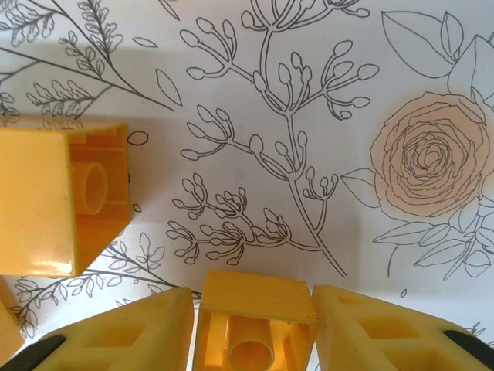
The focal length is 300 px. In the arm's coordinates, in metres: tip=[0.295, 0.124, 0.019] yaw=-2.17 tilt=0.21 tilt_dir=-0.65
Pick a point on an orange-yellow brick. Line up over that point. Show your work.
Orange-yellow brick: pixel (251, 328)
Spot straight below the gripper: (253, 300)
Gap right in the picture ~ -0.001 m
Gap up in the picture ~ -0.003 m
Picture right, in the arm's axes = (cos(yaw), sin(yaw)) = (cos(-2.17), sin(-2.17)) = (-0.564, -0.826)
Picture up, in the arm's axes = (-sin(yaw), cos(yaw)) = (0.826, -0.564)
Move = gap right * picture right + gap up * picture up = -0.001 * (-0.564, -0.826) + (-0.003) * (0.826, -0.564) = (-0.002, 0.003) m
Target = tip + move = (0.295, 0.124) + (-0.002, 0.003) = (0.293, 0.127) m
Length of the move = sqrt((-0.002)**2 + 0.003**2) = 0.004 m
Already lined up (within 0.02 m)? 0.004 < 0.02, so yes
